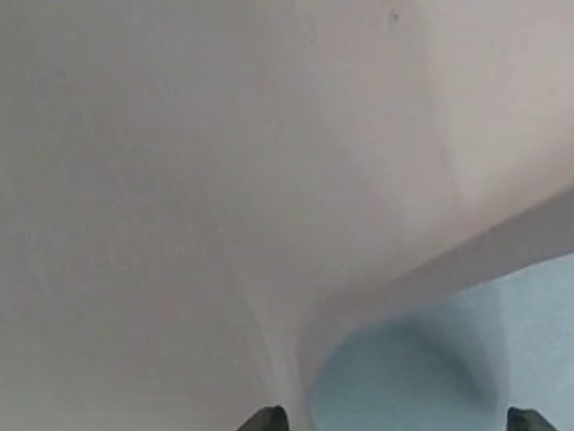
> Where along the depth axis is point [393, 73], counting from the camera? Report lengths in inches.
5.7 inches
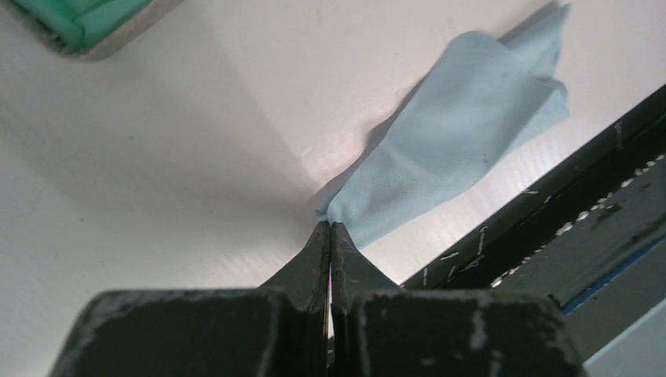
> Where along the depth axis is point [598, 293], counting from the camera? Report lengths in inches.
8.9 inches
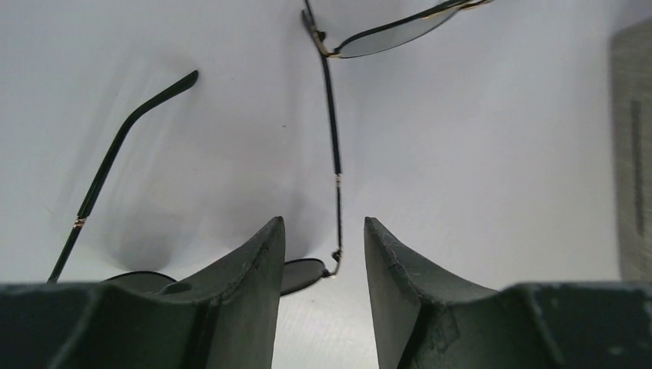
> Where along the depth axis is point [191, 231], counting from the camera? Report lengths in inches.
8.0 inches
